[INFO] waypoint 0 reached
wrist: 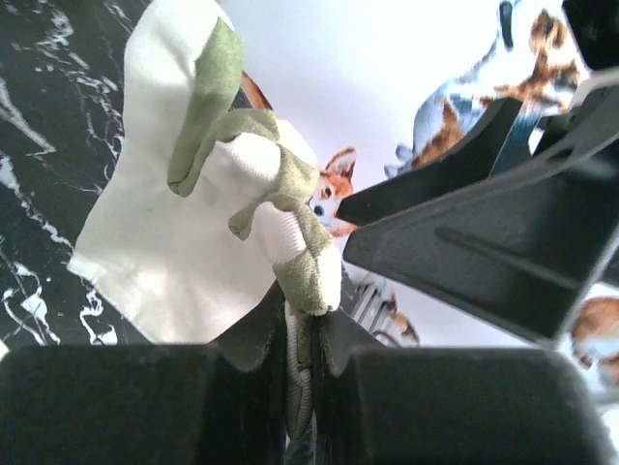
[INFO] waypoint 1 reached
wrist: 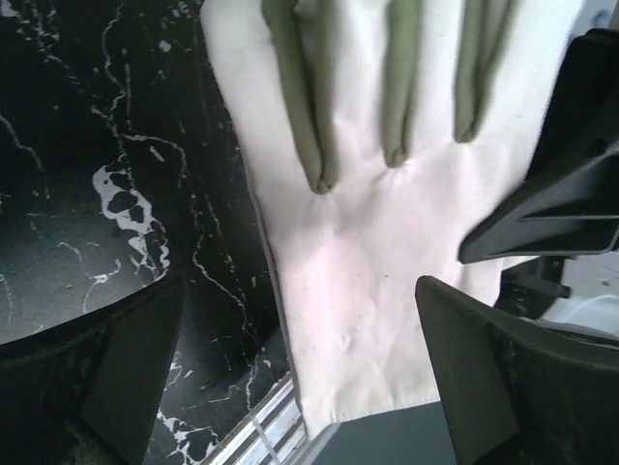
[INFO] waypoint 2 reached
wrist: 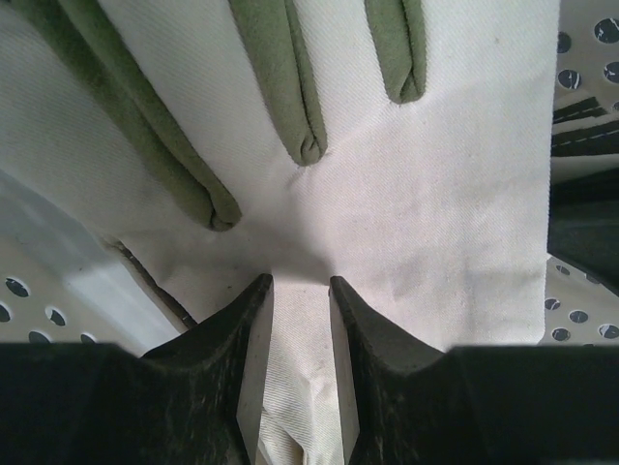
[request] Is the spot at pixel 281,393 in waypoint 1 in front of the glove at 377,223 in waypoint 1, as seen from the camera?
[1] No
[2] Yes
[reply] [1]
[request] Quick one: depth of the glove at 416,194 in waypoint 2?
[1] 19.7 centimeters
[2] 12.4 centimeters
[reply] [2]
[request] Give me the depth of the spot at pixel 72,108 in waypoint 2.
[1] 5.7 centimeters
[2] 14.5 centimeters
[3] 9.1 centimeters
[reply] [3]
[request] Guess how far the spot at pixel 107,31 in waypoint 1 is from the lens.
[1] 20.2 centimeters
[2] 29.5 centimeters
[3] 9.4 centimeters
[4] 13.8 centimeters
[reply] [1]
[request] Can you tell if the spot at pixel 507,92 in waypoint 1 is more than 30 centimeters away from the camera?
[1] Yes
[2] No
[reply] [2]
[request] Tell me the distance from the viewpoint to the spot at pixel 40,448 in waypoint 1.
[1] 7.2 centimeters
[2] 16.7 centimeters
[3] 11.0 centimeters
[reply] [1]
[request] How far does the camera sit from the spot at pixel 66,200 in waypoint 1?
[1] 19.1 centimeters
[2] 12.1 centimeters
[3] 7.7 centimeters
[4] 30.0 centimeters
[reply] [1]
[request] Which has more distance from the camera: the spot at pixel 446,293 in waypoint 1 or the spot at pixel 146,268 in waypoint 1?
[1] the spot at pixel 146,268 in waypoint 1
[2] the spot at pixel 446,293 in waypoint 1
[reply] [1]
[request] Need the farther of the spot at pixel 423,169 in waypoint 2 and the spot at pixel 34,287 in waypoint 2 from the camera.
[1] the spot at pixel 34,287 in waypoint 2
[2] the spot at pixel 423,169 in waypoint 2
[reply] [1]
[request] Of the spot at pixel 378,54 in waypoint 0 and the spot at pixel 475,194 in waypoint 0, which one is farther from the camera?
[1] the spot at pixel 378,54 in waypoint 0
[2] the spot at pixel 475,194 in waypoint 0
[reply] [1]
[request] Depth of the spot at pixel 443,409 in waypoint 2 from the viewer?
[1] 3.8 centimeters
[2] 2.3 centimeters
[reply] [1]
